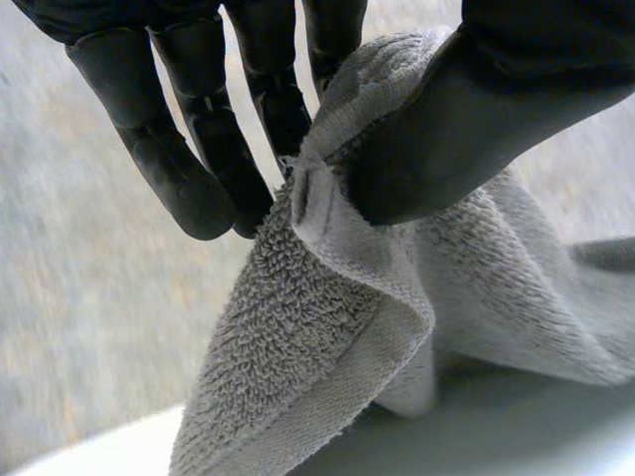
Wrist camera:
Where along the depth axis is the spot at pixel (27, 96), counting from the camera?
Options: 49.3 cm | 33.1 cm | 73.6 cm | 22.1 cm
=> 49.3 cm
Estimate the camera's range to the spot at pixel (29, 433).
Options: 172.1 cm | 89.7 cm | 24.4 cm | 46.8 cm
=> 46.8 cm
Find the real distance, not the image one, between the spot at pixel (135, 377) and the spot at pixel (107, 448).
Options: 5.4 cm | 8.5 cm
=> 8.5 cm
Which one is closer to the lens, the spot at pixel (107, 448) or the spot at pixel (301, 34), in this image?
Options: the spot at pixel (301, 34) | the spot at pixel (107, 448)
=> the spot at pixel (107, 448)
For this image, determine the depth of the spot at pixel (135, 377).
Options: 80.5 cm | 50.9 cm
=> 50.9 cm
